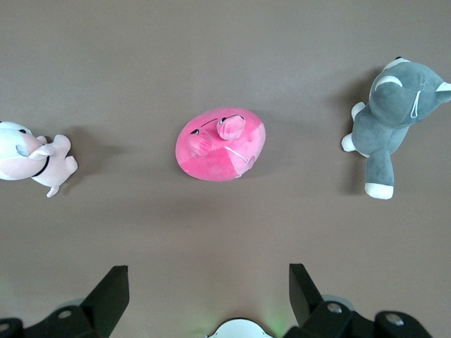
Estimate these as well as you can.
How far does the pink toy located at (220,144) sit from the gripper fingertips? 346 millimetres from the fingertips.
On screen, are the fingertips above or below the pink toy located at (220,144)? In the shot, the fingertips are below the pink toy located at (220,144).
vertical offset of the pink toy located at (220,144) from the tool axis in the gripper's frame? Go 68 millimetres up.
